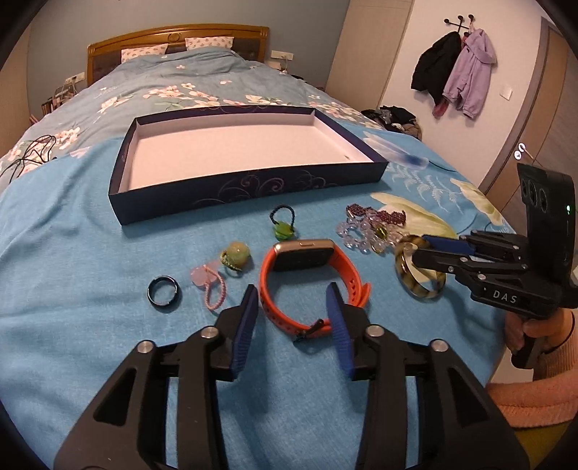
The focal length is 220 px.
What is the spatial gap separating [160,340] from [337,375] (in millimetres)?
105

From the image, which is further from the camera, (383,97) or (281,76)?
(383,97)

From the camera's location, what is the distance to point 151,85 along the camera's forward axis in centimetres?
57.6

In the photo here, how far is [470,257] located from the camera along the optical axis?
13.8 centimetres

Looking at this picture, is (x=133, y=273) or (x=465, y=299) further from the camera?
(x=465, y=299)

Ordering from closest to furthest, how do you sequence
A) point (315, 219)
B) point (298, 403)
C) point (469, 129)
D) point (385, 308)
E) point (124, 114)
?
1. point (298, 403)
2. point (385, 308)
3. point (315, 219)
4. point (124, 114)
5. point (469, 129)

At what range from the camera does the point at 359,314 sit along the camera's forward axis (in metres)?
0.09

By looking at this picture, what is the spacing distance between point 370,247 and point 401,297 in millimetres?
53

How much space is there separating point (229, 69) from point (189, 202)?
166.4 cm

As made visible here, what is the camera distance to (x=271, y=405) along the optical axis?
91 mm

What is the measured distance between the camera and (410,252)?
183 mm

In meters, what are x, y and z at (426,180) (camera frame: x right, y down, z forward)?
(0.234, -0.090, 0.327)

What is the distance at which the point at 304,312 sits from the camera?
5.34 inches

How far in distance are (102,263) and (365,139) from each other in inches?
17.02

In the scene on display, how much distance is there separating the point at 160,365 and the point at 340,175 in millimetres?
225

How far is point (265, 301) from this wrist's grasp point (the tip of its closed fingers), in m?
0.02

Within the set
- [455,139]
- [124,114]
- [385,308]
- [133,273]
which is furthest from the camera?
[455,139]

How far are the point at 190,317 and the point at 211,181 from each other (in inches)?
4.03

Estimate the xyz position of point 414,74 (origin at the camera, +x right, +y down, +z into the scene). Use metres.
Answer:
(0.958, -1.232, 1.203)

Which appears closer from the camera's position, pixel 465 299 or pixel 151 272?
pixel 151 272

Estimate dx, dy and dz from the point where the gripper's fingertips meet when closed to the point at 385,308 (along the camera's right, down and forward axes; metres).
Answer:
(0.070, 0.021, 0.017)

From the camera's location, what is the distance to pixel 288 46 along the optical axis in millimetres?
1763

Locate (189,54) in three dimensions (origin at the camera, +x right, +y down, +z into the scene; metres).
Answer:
(-0.827, -1.447, 1.220)

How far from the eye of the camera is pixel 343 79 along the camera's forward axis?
2.02 meters

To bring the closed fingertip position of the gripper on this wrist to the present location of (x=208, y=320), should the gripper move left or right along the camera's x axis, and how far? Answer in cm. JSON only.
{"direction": "left", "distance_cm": 4.9}

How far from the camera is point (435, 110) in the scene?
1222mm

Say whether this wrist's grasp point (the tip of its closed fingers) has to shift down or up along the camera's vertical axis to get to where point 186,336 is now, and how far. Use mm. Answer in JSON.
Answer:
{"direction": "down", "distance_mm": 24}
